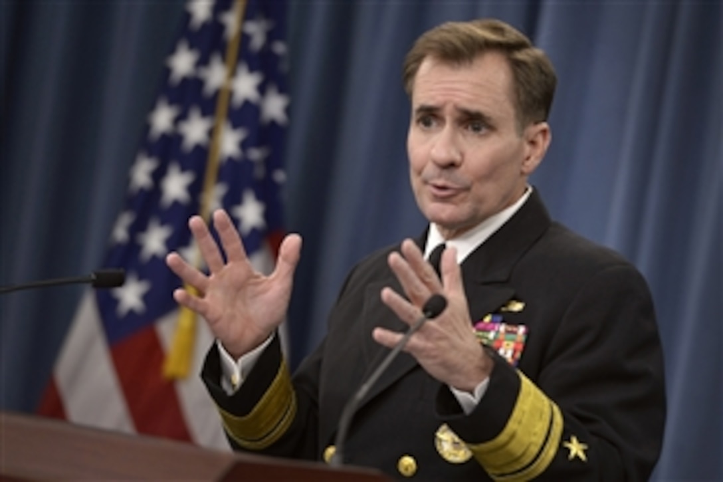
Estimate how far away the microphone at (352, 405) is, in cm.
352.3
